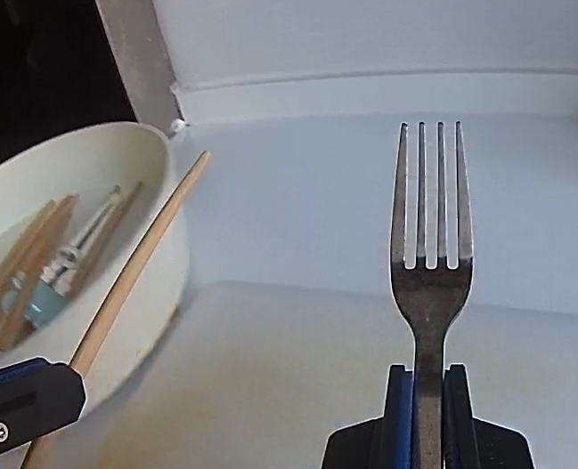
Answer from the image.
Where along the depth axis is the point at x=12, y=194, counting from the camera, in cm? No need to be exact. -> Approximately 47 centimeters.
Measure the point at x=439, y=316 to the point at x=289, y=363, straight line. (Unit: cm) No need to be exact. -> Approximately 16 centimeters.
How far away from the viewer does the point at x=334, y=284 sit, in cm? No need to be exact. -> Approximately 33 centimeters.
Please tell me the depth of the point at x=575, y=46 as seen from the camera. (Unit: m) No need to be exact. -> Approximately 0.40 meters.
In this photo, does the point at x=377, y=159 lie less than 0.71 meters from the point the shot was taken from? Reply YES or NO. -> YES.
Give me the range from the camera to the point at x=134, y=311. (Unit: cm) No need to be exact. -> Approximately 30 centimeters.
